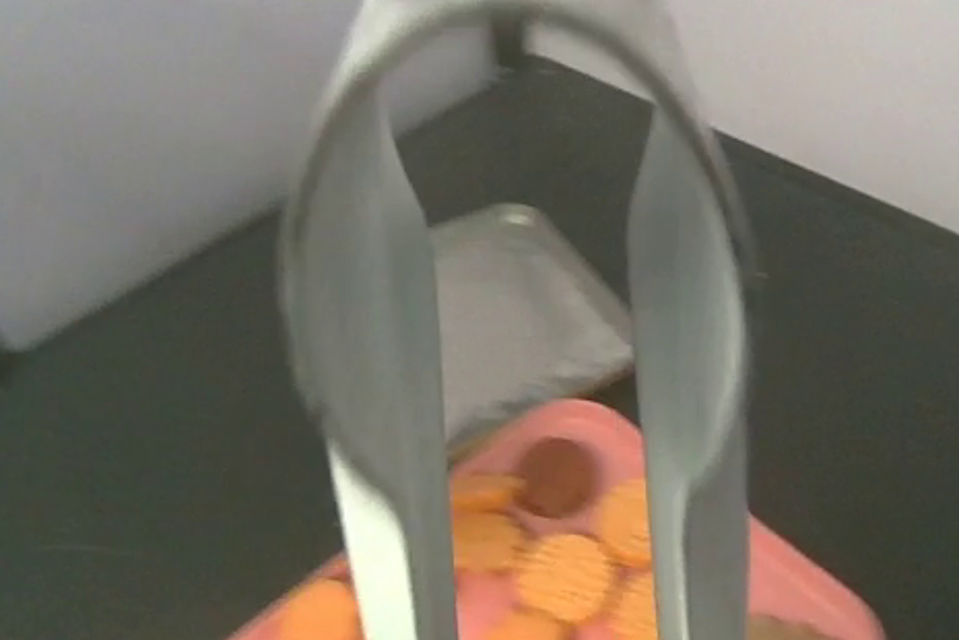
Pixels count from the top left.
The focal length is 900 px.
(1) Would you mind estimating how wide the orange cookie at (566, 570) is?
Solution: ~4.4cm
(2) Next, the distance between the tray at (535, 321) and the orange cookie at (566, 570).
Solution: ~17.9cm
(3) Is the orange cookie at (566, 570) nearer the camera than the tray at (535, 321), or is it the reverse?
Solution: the orange cookie
